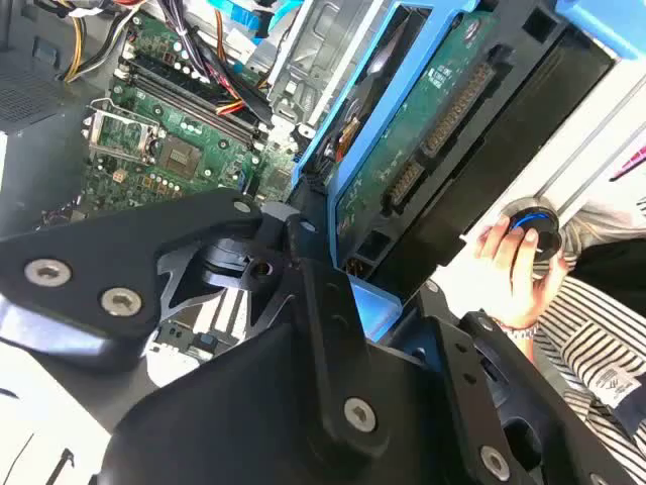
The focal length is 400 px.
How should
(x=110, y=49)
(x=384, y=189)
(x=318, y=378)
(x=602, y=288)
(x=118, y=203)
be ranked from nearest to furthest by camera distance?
(x=318, y=378) < (x=384, y=189) < (x=110, y=49) < (x=118, y=203) < (x=602, y=288)

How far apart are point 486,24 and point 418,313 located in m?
0.074

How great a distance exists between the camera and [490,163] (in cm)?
9.9

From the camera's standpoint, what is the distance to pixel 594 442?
85 mm

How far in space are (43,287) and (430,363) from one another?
0.077 metres

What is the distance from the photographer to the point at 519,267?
0.457 meters

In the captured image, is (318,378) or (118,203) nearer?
(318,378)

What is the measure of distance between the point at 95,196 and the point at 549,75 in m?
0.503

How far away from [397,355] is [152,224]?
6.1cm

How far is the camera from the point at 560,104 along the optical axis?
9.0 centimetres

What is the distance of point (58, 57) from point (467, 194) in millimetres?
463

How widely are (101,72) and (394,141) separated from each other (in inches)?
16.18

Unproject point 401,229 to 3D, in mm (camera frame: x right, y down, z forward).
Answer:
(22, -3, 112)

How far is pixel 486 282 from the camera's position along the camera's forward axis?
493mm

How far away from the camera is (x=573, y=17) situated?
80 millimetres

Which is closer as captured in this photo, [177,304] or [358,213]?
[177,304]

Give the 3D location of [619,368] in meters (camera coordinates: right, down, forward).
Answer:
(0.469, 0.201, 0.623)

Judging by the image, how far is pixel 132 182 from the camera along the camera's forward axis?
0.465 metres

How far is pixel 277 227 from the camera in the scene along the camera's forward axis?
117 millimetres

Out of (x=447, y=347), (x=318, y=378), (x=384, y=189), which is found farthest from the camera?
(x=384, y=189)

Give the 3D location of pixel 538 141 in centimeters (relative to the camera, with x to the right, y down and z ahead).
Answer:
(5.2, -2.4, 9.5)

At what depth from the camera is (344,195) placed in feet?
0.462

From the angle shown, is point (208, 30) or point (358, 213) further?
point (208, 30)
